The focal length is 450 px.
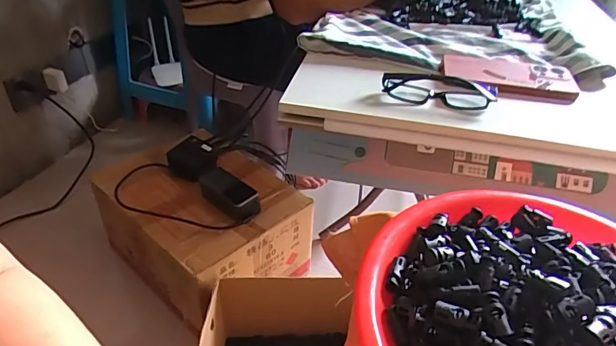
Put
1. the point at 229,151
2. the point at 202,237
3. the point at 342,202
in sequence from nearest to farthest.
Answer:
the point at 202,237
the point at 229,151
the point at 342,202

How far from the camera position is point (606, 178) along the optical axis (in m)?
0.591

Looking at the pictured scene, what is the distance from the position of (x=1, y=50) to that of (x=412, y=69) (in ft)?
3.084

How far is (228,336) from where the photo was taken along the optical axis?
2.746 ft

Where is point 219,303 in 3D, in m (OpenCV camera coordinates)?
(-0.153, 0.227, 0.777)

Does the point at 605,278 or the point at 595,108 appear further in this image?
the point at 595,108

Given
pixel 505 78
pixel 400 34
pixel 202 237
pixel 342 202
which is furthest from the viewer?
pixel 342 202

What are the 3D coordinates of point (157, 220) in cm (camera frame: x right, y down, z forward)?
(-26.7, 8.4, 79.3)

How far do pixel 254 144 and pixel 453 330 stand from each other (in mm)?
843

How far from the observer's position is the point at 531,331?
0.848 feet

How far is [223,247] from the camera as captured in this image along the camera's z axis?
2.539 ft

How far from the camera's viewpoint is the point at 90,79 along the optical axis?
4.281 ft

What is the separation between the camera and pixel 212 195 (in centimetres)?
85.5

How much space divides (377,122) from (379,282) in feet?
0.802

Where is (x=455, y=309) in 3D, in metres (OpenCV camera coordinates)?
(0.089, 0.082, 0.270)

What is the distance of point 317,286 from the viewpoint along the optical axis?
753 mm

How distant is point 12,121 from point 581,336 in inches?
49.40

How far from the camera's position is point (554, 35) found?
29.03 inches

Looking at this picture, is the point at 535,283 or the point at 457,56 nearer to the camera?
the point at 535,283

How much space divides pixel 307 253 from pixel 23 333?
0.735 meters

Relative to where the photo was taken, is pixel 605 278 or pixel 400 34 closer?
pixel 605 278

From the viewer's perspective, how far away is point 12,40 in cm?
101.2

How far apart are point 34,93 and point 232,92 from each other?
50.3 cm
